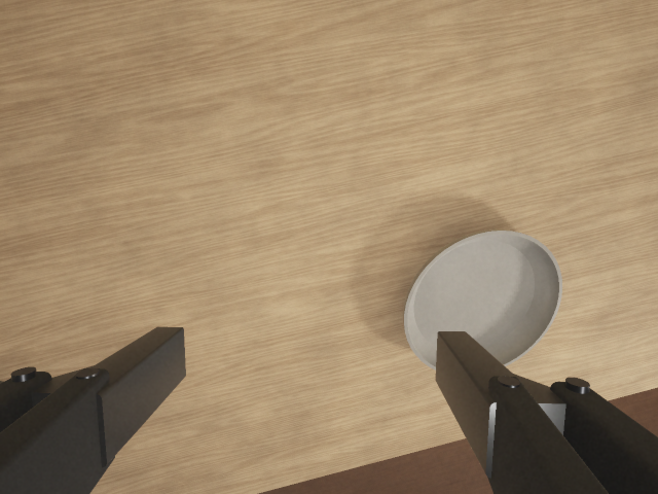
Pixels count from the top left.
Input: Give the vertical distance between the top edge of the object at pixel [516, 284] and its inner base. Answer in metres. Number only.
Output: 0.02
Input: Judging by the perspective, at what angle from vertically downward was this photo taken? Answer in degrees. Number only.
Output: 23
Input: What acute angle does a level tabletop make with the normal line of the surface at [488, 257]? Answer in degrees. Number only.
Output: 90
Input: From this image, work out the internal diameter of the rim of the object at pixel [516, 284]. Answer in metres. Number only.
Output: 0.16
